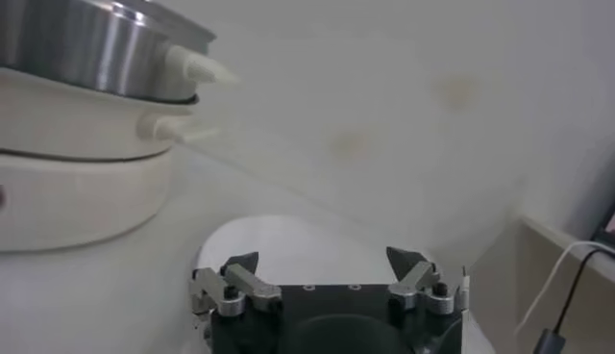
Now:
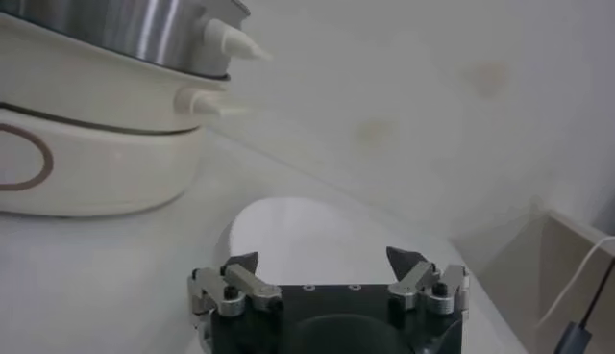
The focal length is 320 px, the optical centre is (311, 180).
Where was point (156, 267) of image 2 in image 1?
[122, 298]
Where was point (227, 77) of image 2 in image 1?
[194, 99]
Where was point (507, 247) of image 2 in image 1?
[485, 254]
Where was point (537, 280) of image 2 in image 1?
[515, 285]
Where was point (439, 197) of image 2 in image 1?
[417, 208]
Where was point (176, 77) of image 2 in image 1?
[138, 105]
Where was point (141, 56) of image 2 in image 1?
[101, 87]
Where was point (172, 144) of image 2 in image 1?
[138, 171]
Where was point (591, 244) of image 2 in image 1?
[561, 250]
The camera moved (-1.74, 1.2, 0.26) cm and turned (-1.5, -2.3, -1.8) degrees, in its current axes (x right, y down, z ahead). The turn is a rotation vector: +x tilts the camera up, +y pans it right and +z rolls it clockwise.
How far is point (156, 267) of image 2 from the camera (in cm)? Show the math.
Match in image 1: (122, 298)
Lens distortion: small
Corrected for the turn = (122, 298) rotated by (1.5, 2.3, 1.8) degrees = (137, 280)
Disparity in x = 137 - 156 = -19 px
Pixels from centre = 137 - 311 = -174 px
Depth = (focal length * move right - pixels from centre * move ahead) / disparity = (320 * (-1.74) - (-174) * 0.26) / (-19) = (-556.8 - (-45.24)) / (-19) = -511.56 / (-19) = 26.9 cm
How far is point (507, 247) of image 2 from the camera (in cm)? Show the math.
Match in image 1: (485, 254)
Lens distortion: small
Corrected for the turn = (485, 254) rotated by (1.5, 2.3, 1.8) degrees = (499, 253)
Disparity in x = 499 - 507 = -8 px, too small to triangulate
Estimated depth: about 67.7 cm
